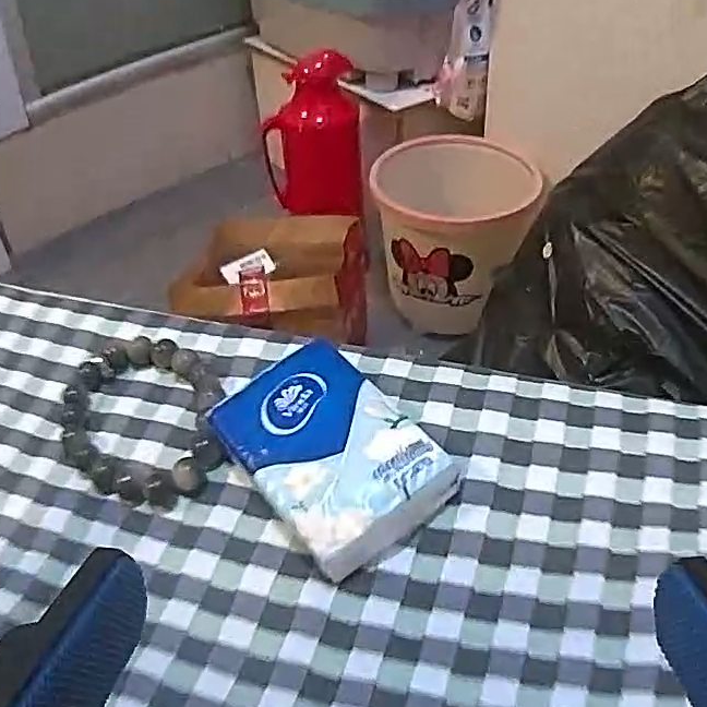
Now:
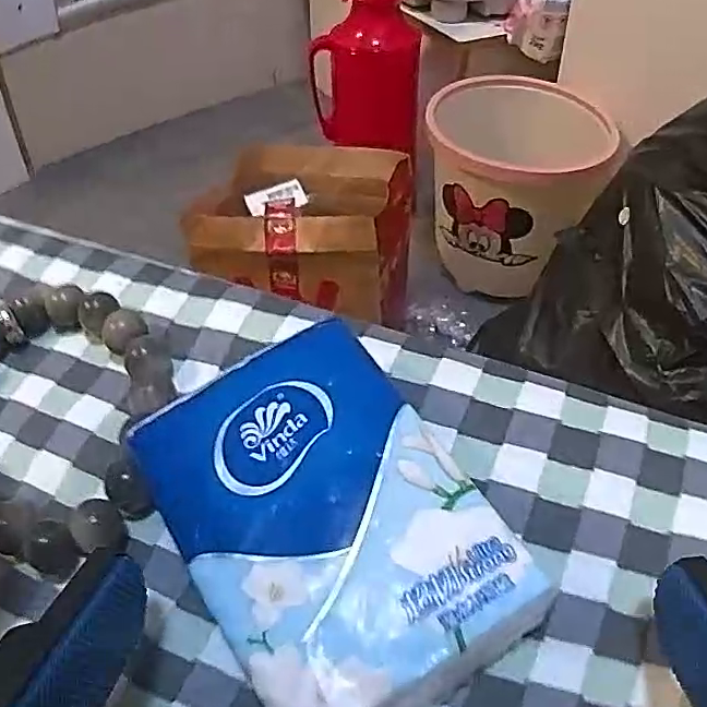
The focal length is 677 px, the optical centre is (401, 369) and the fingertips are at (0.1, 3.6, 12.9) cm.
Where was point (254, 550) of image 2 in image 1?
[291, 460]
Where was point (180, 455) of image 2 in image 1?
[237, 423]
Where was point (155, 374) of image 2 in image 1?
[212, 384]
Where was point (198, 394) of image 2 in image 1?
[240, 392]
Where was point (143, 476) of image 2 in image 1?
[216, 439]
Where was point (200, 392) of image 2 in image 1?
[241, 391]
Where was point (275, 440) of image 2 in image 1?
[296, 404]
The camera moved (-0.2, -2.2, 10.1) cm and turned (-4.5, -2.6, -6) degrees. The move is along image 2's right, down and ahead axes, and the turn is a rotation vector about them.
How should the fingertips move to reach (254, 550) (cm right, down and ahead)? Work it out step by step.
Same point in image 1: (291, 460)
Lens distortion: small
Corrected for the turn = (291, 460) rotated by (4.5, 2.6, 6) degrees = (317, 396)
Disparity in y = 396 - 550 = -154 px
Pixels from centre = 396 - 369 = 27 px
Depth = (focal length * move down - pixels from centre * move ahead) / disparity = (677 * (-2.2) - 27 * 10.1) / (-154) = (-1489.4 - 272.7) / (-154) = -1762.1 / (-154) = 11.4 cm
Right of the camera: about -2.6 cm
Down from the camera: about 3.2 cm
Offset = (right, down, depth) - fingertips = (-2.6, 3.2, 11.4) - (0.1, 3.6, 12.9) = (-2.7, -0.4, -1.5) cm
Would closing now pinch that exact spot? maybe
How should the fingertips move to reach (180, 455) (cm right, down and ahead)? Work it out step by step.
Same point in image 1: (237, 423)
Lens distortion: small
Corrected for the turn = (237, 423) rotated by (4.5, 2.6, 6) degrees = (268, 354)
Disparity in y = 354 - 455 = -101 px
Pixels from centre = 354 - 369 = -15 px
Depth = (focal length * move down - pixels from centre * move ahead) / disparity = (677 * (-2.2) - (-15) * 10.1) / (-101) = (-1489.4 - (-151.5)) / (-101) = -1337.9 / (-101) = 13.2 cm
Right of the camera: about -4.5 cm
Down from the camera: about 1.8 cm
Offset = (right, down, depth) - fingertips = (-4.5, 1.8, 13.2) - (0.1, 3.6, 12.9) = (-4.6, -1.8, 0.3) cm
Would closing now pinch that exact spot? maybe
